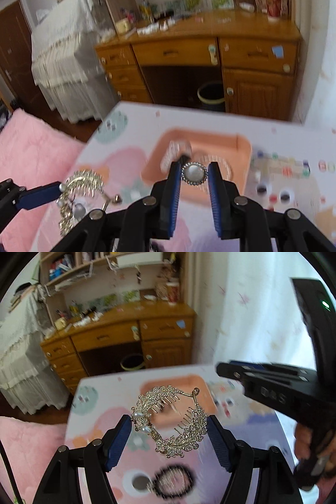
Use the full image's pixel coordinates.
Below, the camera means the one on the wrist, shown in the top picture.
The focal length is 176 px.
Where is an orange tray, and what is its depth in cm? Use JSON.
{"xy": [239, 147], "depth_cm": 32.9}
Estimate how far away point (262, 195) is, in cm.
26.7
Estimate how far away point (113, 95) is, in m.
1.319
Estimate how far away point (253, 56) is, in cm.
67.8
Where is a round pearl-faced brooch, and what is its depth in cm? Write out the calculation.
Pixel: (194, 174)
Opposite edges: (194, 161), (194, 185)
Apparent span = 185 − 161 = 24 px
True span ≈ 1.8 cm
Depth = focal length × true span ÷ apparent span = 176 × 1.8 ÷ 24 = 13.2 cm
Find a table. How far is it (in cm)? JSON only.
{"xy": [304, 194], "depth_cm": 24.6}
